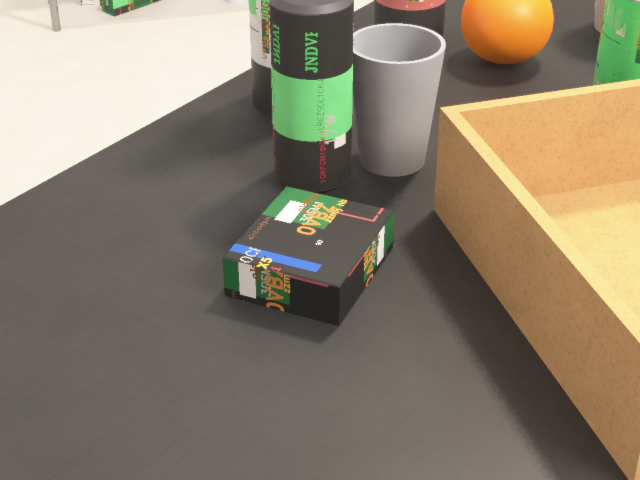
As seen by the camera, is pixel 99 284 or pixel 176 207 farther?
pixel 176 207

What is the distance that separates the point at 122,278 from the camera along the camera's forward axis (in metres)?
0.694

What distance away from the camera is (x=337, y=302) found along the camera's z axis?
0.645 meters

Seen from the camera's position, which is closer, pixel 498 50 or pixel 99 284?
pixel 99 284

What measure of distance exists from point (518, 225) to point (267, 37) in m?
0.287

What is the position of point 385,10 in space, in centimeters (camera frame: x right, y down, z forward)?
(5.4, -18.9, 94.7)

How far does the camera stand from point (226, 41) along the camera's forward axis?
8.549 feet

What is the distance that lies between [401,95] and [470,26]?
194mm

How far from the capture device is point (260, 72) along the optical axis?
0.856 meters

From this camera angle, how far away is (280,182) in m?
0.779

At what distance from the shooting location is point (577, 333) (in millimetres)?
582

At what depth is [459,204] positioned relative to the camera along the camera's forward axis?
0.712 m

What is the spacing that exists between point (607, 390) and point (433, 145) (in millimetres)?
311

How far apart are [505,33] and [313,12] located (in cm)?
25.3

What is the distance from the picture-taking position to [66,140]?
2219 millimetres

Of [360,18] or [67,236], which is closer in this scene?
[67,236]

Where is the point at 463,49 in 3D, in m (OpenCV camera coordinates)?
(0.121, -0.161, 0.970)
